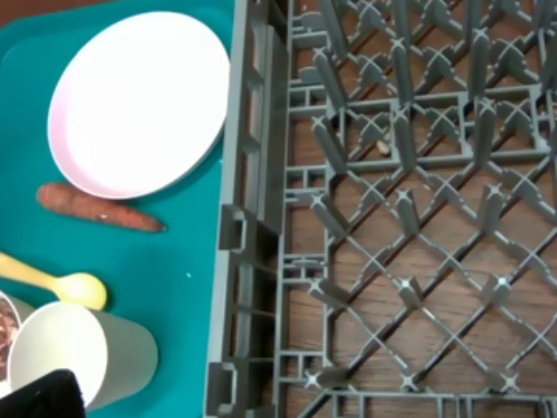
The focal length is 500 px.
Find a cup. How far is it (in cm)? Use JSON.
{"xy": [79, 339], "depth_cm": 33.5}
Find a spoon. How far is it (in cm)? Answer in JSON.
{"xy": [79, 288], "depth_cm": 42.2}
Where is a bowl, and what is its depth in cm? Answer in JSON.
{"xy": [141, 93], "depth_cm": 47.5}
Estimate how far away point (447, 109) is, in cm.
38.0
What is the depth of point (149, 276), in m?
0.42
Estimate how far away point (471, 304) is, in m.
0.35
